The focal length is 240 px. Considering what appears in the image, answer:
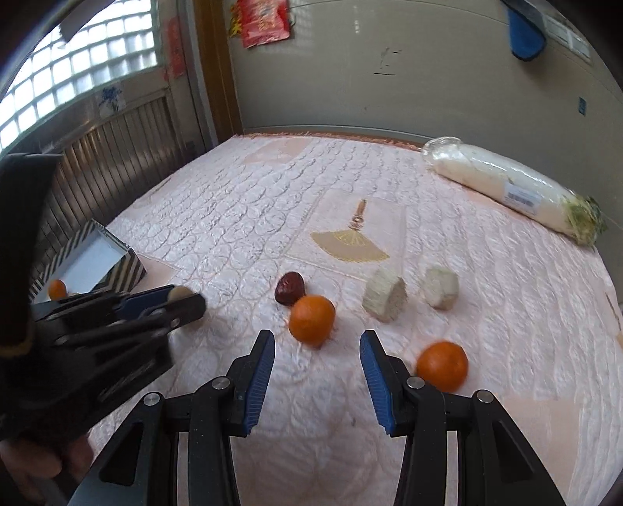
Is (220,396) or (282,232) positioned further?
(282,232)

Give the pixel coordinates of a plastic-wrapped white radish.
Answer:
(513, 189)

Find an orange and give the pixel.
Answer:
(311,320)

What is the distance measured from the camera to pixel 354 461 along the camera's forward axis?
10.2cm

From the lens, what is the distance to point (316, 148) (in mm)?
406

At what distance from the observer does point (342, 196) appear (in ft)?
0.913

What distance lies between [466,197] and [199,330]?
34.7cm

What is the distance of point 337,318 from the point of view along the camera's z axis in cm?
16.7

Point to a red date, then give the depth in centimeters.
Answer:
(289, 288), 17.0 centimeters

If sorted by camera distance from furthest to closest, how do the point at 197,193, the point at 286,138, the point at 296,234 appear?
1. the point at 286,138
2. the point at 197,193
3. the point at 296,234

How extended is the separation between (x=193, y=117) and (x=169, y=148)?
0.416ft

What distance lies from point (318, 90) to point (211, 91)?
0.324 meters

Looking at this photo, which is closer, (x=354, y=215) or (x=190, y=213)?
(x=354, y=215)

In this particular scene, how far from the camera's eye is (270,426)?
11.9cm

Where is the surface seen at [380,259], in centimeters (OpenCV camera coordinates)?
(5.9, -1.5, 20.2)

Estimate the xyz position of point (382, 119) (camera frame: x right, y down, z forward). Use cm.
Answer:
(18.1, -40.9, 50.8)

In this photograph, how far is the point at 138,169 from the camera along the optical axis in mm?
447

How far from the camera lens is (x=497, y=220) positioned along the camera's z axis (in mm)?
231

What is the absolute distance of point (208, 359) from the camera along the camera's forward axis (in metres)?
0.150

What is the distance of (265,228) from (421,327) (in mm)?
177
